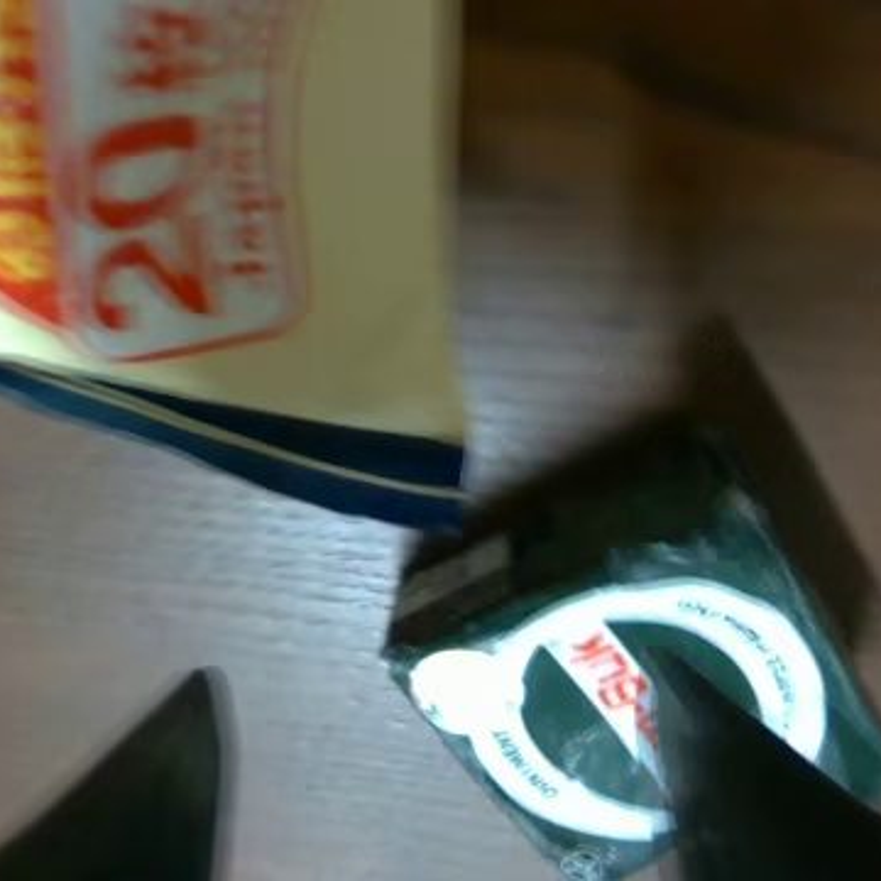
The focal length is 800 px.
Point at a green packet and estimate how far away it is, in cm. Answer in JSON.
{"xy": [644, 566], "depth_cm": 11.7}
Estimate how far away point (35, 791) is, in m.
0.182
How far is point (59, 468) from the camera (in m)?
0.144
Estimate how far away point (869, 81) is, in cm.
10.8
